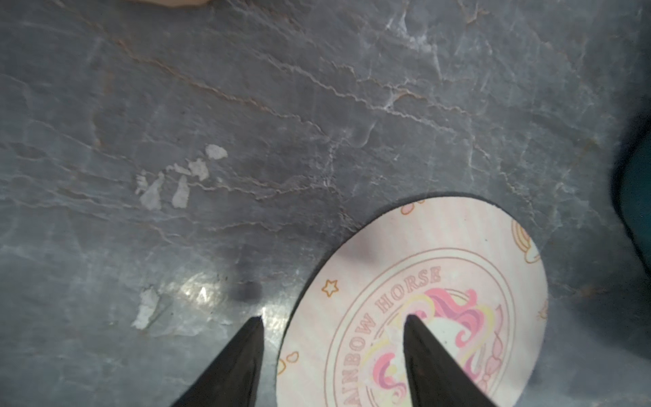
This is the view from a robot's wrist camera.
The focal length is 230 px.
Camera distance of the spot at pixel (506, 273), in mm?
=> 141mm.
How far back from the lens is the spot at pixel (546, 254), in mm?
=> 149mm.
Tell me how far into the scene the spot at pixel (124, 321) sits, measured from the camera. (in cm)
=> 9.8cm.
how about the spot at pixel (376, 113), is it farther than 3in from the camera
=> Yes.
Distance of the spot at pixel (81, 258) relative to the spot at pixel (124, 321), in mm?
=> 30mm.
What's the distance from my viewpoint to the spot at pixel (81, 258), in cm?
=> 9.0cm.
